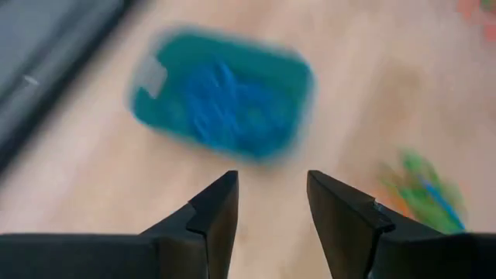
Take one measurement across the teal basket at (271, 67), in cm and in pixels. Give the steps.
Real size ≈ 10.4 cm
Edge pixels: (207, 146), (234, 38)
Size in the image = sqrt((234 - 207)^2 + (146 - 38)^2) = 111 px
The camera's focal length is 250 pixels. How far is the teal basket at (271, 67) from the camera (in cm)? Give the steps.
Depth = focal length * real size / size in the image = 250 * 10.4 / 111 = 23.4 cm
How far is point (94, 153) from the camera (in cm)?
26.5
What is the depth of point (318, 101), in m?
0.27
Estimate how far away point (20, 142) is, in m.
0.26
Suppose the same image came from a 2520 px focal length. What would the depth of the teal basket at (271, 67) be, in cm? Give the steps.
Depth = focal length * real size / size in the image = 2520 * 10.4 / 111 = 236.1 cm
